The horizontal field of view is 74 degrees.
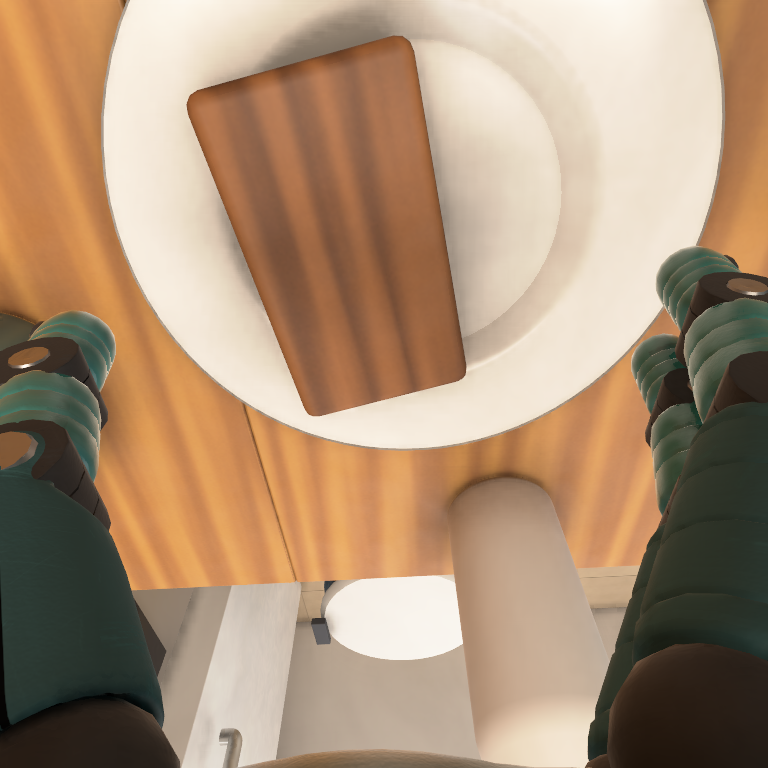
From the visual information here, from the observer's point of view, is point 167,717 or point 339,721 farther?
point 339,721

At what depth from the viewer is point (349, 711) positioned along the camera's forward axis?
1745mm

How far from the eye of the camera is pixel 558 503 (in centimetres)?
33.8

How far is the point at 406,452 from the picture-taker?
31.3 centimetres

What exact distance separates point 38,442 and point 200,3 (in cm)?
16.8

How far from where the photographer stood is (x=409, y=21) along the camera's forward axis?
0.183 meters

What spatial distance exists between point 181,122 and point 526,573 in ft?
0.846

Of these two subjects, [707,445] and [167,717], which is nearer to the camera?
[707,445]

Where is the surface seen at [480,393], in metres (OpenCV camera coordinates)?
(0.051, 0.005, 0.267)

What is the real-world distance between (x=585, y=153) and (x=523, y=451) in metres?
0.172

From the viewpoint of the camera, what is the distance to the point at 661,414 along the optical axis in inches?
4.27

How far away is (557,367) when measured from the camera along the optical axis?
0.258 meters

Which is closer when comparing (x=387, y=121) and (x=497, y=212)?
(x=387, y=121)

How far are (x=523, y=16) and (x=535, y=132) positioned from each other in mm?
41

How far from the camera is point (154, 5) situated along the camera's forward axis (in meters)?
0.173

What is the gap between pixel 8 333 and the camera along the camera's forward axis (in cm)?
24.5

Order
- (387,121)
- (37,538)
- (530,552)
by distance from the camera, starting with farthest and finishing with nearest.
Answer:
1. (530,552)
2. (387,121)
3. (37,538)

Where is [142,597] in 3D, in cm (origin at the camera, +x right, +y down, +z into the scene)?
(-44.2, 39.1, 93.1)

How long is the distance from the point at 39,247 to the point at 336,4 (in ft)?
0.566

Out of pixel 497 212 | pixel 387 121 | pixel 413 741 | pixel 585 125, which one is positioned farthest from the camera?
pixel 413 741

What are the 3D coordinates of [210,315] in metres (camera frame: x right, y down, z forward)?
(-0.082, -0.032, 0.241)

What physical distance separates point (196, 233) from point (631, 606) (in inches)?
8.29

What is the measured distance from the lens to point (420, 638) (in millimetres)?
1130
